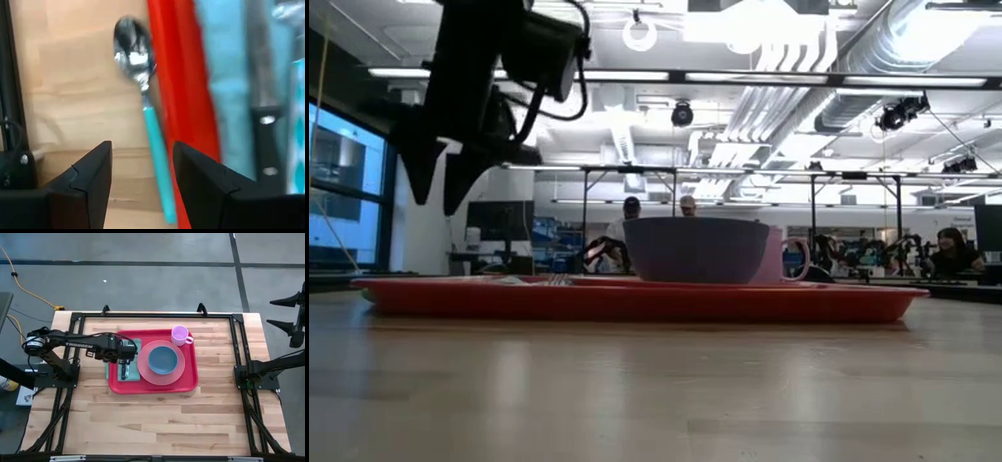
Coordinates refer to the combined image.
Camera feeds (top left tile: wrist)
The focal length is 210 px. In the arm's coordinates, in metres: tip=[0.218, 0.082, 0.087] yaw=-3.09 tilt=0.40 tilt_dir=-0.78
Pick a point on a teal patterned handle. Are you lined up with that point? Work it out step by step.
Teal patterned handle: at (299, 121)
Going straight down, the gripper lands at: (163, 131)
Error right in the picture ≈ 0.106 m
Error up in the picture ≈ 0.012 m
Picture right, in the arm's axes = (cos(yaw), sin(yaw)) = (cos(-3.09), sin(-3.09)) = (-0.999, -0.052)
Picture up, in the arm's axes = (-sin(yaw), cos(yaw)) = (0.052, -0.999)
Move = error right * picture right + error up * picture up = 0.106 * (-0.999, -0.052) + 0.012 * (0.052, -0.999) = (-0.105, -0.018) m
New position = tip + move = (0.218, 0.082) + (-0.105, -0.018) = (0.113, 0.064) m
Distance to move = sqrt((-0.105)^2 + (-0.018)^2) = 0.107 m
Lined up (within 0.02 m)? 0.107 >= 0.02, so no
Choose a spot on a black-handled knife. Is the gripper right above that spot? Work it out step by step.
Black-handled knife: at (262, 114)
Going straight down, the gripper lands at: (163, 131)
Error right in the picture ≈ 0.079 m
Error up in the picture ≈ 0.017 m
Picture right, in the arm's axes = (cos(yaw), sin(yaw)) = (cos(-3.09), sin(-3.09)) = (-0.999, -0.052)
Picture up, in the arm's axes = (-sin(yaw), cos(yaw)) = (0.052, -0.999)
Move = error right * picture right + error up * picture up = 0.079 * (-0.999, -0.052) + 0.017 * (0.052, -0.999) = (-0.078, -0.021) m
New position = tip + move = (0.218, 0.082) + (-0.078, -0.021) = (0.140, 0.061) m
Distance to move = sqrt((-0.078)^2 + (-0.021)^2) = 0.081 m
Lined up (within 0.02 m)? 0.081 >= 0.02, so no
